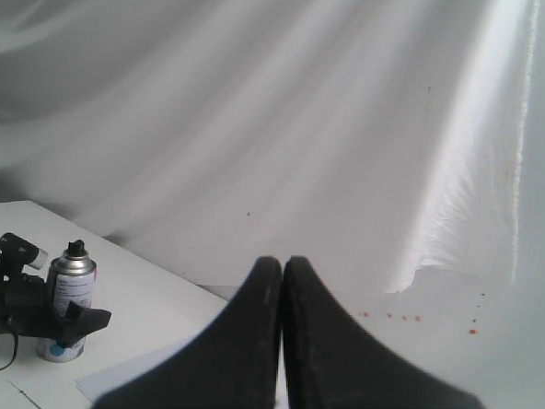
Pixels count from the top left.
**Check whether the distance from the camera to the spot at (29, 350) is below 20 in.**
no

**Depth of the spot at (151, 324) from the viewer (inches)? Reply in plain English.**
The camera is separated from the spot at (151, 324) by 30.1 in.

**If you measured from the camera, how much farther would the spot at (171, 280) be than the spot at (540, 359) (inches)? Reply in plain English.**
How much farther the spot at (171, 280) is than the spot at (540, 359) from the camera: 11.6 in.

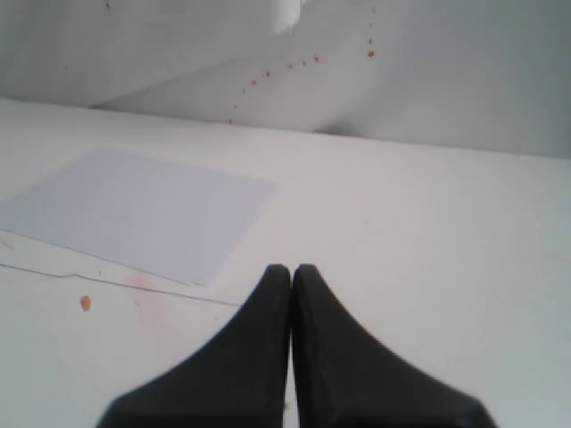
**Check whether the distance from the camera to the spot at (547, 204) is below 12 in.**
no

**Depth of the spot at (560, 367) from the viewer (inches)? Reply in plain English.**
The camera is separated from the spot at (560, 367) by 14.2 in.

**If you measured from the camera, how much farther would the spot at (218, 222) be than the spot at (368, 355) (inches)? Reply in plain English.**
How much farther the spot at (218, 222) is than the spot at (368, 355) from the camera: 17.6 in.

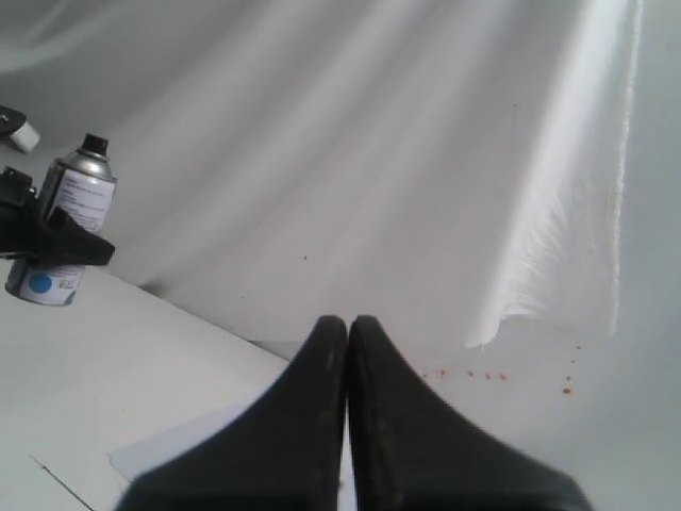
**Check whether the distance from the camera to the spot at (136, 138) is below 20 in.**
no

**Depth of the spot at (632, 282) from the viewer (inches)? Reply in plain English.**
The camera is separated from the spot at (632, 282) by 24.1 in.

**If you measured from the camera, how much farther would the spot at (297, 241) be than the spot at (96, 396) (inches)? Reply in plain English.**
How much farther the spot at (297, 241) is than the spot at (96, 396) from the camera: 6.0 in.

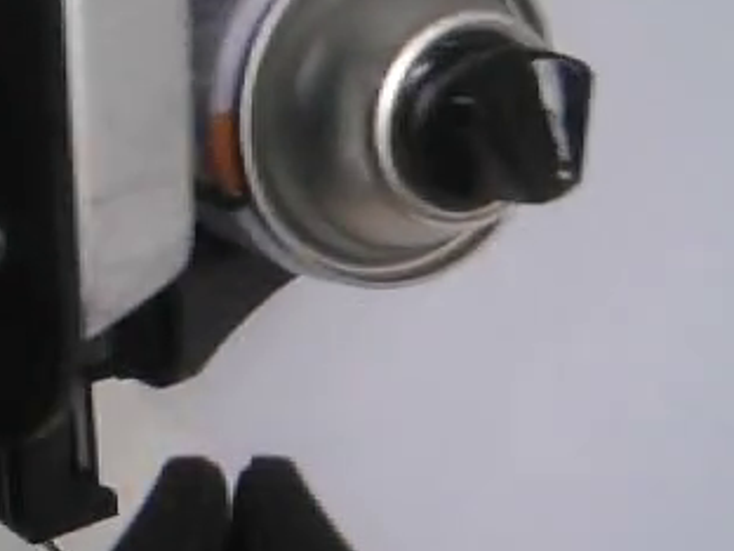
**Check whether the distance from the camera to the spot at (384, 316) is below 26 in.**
yes

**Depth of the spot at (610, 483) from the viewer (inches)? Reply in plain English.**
The camera is separated from the spot at (610, 483) by 11.6 in.

